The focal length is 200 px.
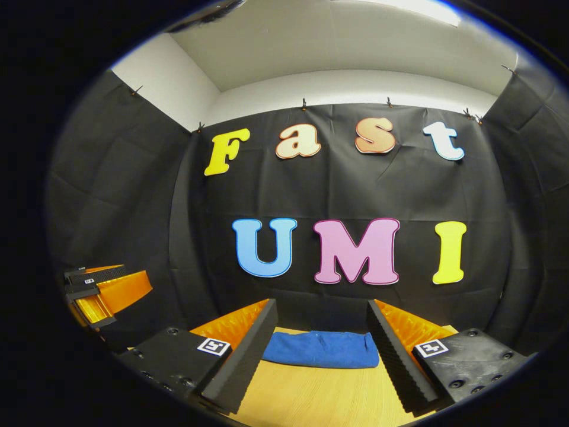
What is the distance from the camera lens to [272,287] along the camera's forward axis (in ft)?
2.711

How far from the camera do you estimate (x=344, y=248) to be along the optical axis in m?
0.722

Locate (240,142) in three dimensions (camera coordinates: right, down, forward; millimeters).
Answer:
(-277, -468, 1034)

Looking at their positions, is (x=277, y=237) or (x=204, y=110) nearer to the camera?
(x=277, y=237)

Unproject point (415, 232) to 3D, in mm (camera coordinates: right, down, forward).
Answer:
(520, 84, 624)

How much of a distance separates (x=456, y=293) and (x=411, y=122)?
3.412 ft

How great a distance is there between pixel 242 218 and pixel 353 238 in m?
0.519

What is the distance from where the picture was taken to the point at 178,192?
96.5cm

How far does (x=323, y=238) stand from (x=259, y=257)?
1.024ft

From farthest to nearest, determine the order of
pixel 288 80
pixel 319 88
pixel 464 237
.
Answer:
1. pixel 288 80
2. pixel 319 88
3. pixel 464 237

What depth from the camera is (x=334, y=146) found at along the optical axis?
857 millimetres

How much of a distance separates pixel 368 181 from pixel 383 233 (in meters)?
0.271

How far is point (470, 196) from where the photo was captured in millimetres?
556

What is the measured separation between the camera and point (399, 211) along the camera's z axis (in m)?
0.673

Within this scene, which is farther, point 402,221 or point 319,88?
point 319,88

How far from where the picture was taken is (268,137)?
0.979 m

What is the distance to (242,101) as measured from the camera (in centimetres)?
146.4

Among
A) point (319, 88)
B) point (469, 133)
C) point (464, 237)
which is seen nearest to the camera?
point (464, 237)

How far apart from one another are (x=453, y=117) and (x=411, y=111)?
31.5 centimetres

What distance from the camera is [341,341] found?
60.7cm

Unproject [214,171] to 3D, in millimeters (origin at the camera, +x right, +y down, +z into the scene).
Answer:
(-414, -273, 1023)

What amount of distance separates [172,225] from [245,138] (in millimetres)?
685

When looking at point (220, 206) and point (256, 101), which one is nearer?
point (220, 206)
